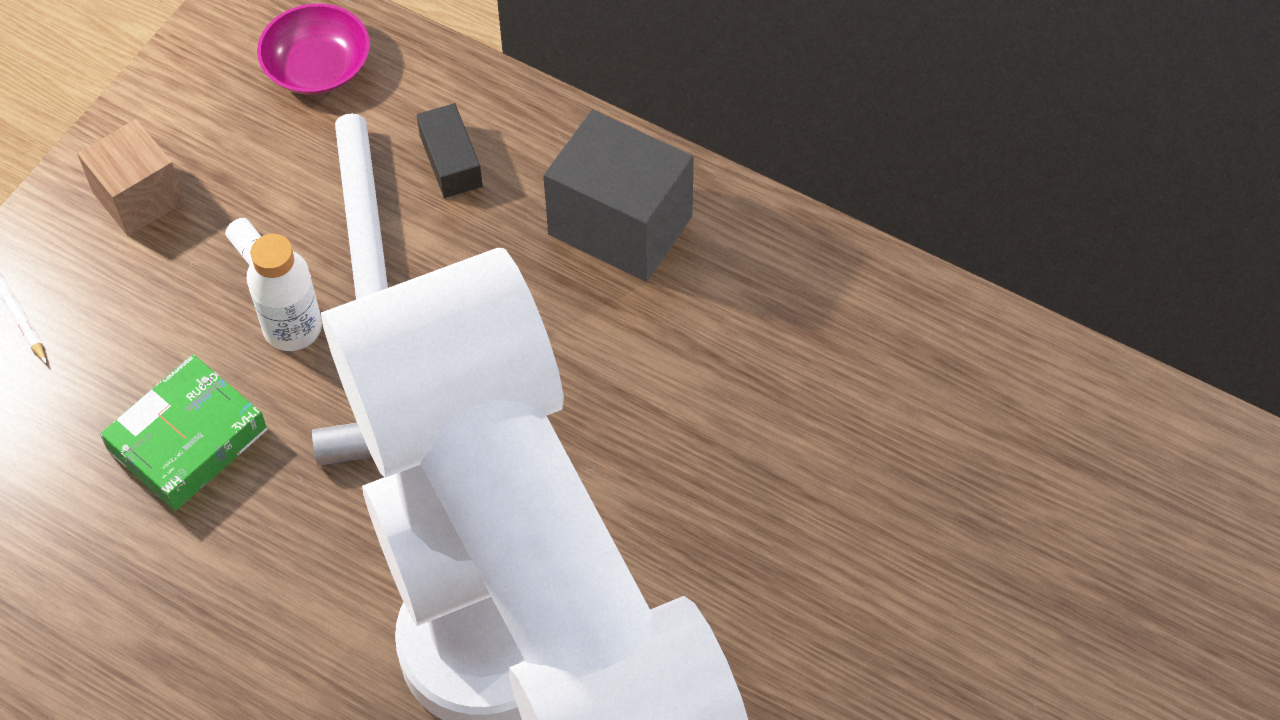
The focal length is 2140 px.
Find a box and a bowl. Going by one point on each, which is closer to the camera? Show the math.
Box: pixel (184, 432), depth ≈ 155.3 cm
Bowl: pixel (313, 48), depth ≈ 176.4 cm
Depths: 155.3 < 176.4
Answer: box
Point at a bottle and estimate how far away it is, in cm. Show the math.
Position in the image: (283, 294)
Edges: (253, 300), (311, 283)
Span in pixels = √((311 - 253)² + (300 - 283)²) = 60 px
Real span ≈ 4.3 cm
Distance from the camera = focal length · real span / span in pixels = 2140 · 4.3 / 60 = 153.4 cm
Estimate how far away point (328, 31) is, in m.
1.768
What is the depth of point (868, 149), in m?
2.238
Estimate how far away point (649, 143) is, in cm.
161.6
